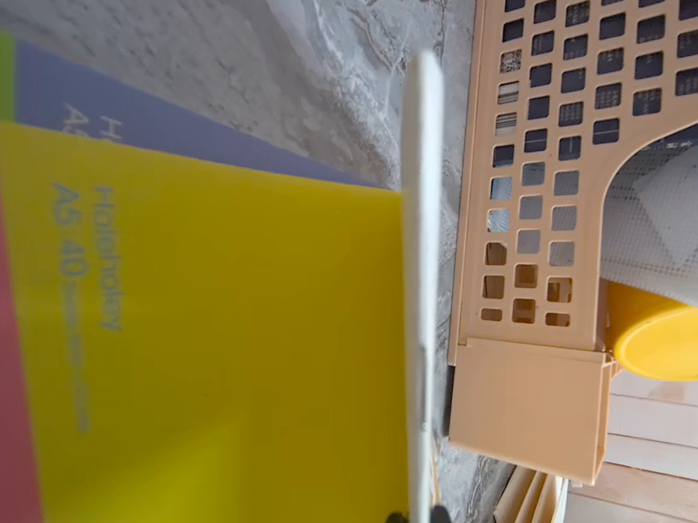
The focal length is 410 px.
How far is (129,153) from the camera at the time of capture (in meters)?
0.100

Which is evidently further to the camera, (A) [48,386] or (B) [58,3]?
(B) [58,3]

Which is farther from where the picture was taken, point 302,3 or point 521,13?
point 521,13

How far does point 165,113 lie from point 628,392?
824 millimetres

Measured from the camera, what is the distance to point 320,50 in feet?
0.561

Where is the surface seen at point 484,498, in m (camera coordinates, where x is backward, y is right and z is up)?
(-0.326, 0.116, -0.192)

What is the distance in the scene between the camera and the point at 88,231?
92 millimetres

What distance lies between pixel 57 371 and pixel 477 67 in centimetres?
28.5

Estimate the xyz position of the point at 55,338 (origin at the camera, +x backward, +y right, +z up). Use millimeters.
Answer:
(-87, -54, -14)

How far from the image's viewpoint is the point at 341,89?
0.181 metres

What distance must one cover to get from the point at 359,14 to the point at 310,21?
1.36 inches

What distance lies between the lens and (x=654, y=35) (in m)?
0.219

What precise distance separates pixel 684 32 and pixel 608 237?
0.113 meters

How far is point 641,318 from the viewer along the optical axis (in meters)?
0.230

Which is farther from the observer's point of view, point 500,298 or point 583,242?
point 500,298

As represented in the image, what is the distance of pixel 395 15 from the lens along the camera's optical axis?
0.213 metres

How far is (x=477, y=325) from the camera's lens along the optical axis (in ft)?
0.839
